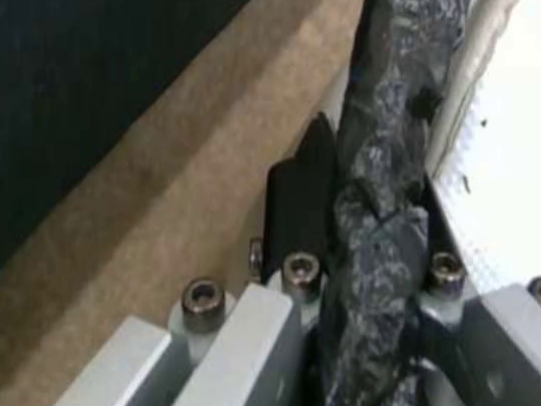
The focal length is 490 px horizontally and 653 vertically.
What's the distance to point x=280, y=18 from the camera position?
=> approximately 50.2 centimeters
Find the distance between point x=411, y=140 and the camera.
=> approximately 10.1 centimeters
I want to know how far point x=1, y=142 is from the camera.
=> approximately 15.9 centimeters
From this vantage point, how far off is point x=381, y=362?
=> approximately 8.8 centimeters
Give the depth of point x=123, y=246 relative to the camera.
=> approximately 38.1 centimeters
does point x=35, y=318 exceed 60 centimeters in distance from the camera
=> no
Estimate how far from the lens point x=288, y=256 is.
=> approximately 10.3 centimeters
